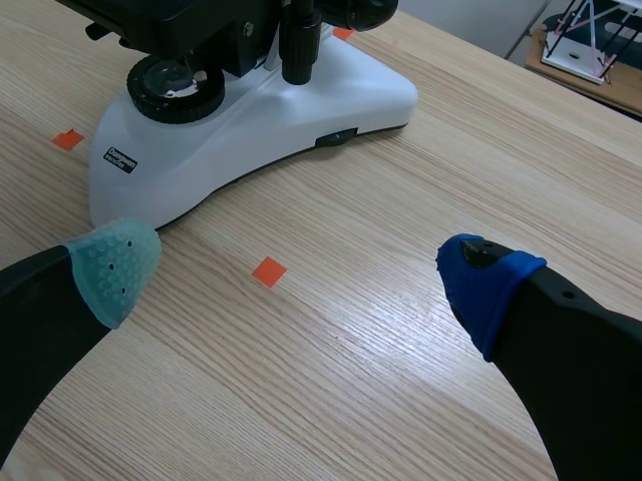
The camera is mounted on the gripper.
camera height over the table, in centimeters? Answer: The camera is at 27.9 centimeters.
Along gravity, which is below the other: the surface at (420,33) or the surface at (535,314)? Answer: The surface at (420,33) is lower.
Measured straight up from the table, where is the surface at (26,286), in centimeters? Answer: It's 20.2 centimeters up.
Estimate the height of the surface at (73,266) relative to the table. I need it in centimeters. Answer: Its height is 19.4 centimeters.
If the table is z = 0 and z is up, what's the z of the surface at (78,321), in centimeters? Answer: Its height is 18.5 centimeters.
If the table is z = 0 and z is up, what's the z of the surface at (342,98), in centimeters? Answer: Its height is 4.9 centimeters.
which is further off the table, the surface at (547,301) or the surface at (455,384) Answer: The surface at (547,301) is higher.
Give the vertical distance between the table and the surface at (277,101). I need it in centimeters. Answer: It's 6.2 centimeters up.
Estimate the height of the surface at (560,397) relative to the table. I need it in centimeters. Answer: It's 20.5 centimeters up.
